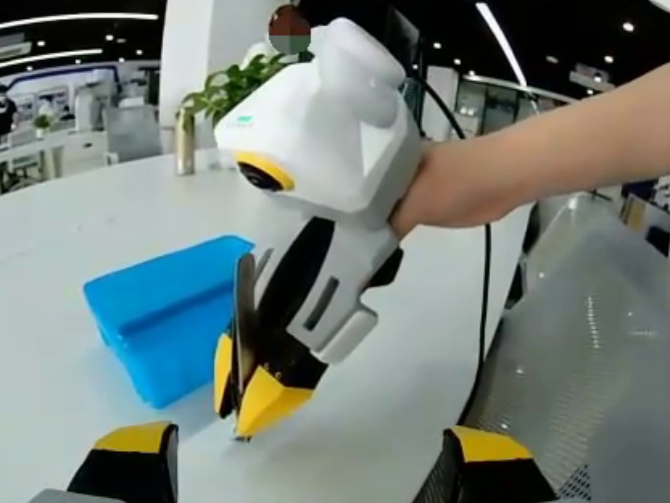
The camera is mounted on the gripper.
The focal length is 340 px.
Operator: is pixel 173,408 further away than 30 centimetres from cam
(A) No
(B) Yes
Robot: A
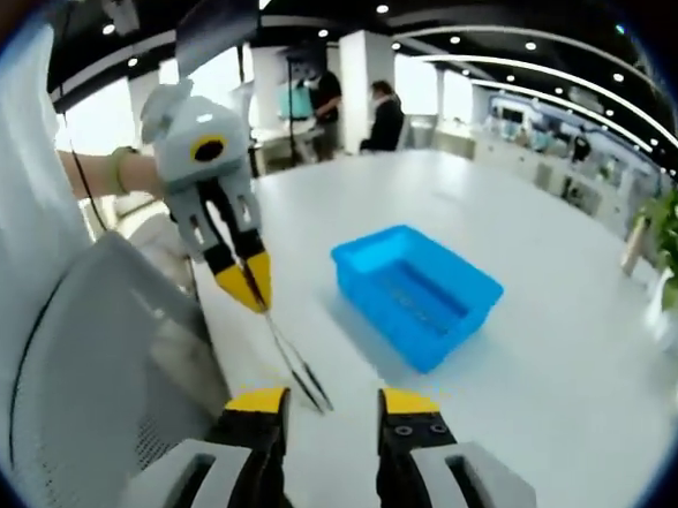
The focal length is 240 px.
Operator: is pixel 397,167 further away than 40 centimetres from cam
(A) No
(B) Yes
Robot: B
